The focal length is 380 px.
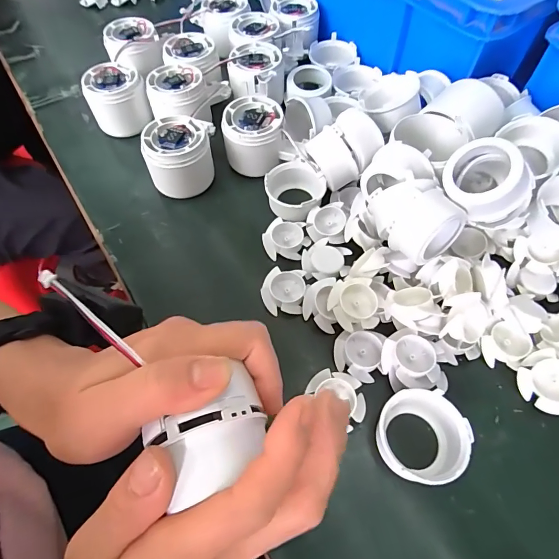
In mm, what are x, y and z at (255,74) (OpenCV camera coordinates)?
(-24, -205, 378)

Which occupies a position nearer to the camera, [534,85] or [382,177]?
[382,177]

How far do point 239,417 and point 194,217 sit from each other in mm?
236

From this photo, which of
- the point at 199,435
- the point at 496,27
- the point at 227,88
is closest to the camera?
the point at 199,435

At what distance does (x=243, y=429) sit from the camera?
15.7 cm

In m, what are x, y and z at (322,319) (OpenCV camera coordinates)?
(0.032, 0.030, 0.283)

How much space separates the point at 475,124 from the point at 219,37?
0.960 ft

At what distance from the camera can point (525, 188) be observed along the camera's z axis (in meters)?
0.255

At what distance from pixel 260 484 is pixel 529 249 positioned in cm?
27.8

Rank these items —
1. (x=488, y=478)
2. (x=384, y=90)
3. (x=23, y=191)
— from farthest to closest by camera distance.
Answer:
(x=23, y=191), (x=384, y=90), (x=488, y=478)

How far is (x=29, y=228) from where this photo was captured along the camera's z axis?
1.940 ft

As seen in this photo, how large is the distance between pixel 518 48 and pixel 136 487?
0.450 m

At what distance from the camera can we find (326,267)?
31.1 cm

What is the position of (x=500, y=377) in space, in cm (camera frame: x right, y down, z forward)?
(15.9, 7.1, 27.3)

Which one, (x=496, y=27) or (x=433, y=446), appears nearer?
(x=433, y=446)

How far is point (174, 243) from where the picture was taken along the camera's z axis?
34.7 centimetres

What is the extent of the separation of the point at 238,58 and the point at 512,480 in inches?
16.80

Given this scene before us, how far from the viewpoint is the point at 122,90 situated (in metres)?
0.366

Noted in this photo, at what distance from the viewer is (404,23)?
1.205 ft

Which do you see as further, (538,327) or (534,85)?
(534,85)

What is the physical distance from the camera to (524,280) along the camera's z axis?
0.984ft

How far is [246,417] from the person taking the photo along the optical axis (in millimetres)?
160

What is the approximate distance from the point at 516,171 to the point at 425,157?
6.2cm
